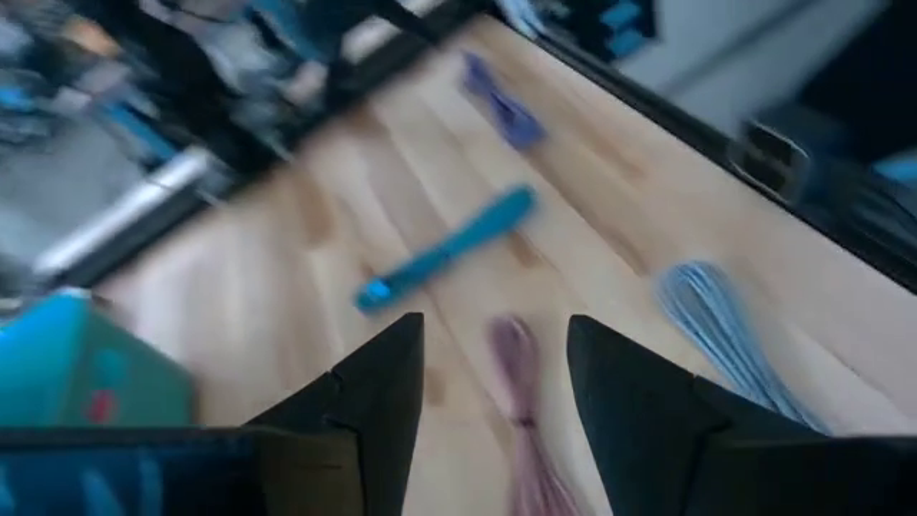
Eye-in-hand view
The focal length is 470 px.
(1) Depth of the teal bin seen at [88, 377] from the viewer?
Solution: 0.32 metres
(2) In the left-right direction, how far is the teal bin from the fingers?
Solution: 0.27 metres to the left
